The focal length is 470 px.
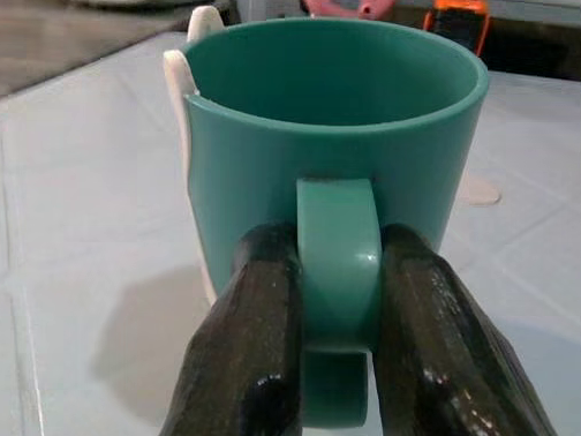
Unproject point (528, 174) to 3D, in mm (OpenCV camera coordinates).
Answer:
(183, -33, 360)

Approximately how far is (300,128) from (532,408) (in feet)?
0.188

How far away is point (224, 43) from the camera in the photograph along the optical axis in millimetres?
145

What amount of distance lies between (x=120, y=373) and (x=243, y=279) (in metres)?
0.124

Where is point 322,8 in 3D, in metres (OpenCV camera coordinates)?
(0.039, -0.258, 0.574)

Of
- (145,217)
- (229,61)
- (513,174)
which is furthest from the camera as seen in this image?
(513,174)

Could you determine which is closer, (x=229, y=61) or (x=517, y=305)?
(x=229, y=61)

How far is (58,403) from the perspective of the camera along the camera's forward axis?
159mm

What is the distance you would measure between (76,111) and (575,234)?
385mm

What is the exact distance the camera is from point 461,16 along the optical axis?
53.4 centimetres

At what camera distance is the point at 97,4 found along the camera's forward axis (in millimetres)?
755

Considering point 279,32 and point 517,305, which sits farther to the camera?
point 517,305

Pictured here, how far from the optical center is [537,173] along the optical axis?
364 mm

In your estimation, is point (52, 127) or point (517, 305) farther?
point (52, 127)

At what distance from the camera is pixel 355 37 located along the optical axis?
0.508 ft

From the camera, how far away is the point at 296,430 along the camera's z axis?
6.4 centimetres

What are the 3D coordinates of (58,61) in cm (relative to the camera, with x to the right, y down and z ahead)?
(-25.1, -16.9, 50.0)

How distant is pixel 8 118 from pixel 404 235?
38.3cm

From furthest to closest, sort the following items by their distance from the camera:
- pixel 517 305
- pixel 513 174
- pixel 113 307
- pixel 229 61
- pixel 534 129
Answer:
pixel 534 129 → pixel 513 174 → pixel 517 305 → pixel 113 307 → pixel 229 61

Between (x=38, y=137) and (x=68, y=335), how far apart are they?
0.694 feet

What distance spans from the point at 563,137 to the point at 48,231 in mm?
442

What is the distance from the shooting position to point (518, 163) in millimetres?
378

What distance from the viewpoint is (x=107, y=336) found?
7.34 inches
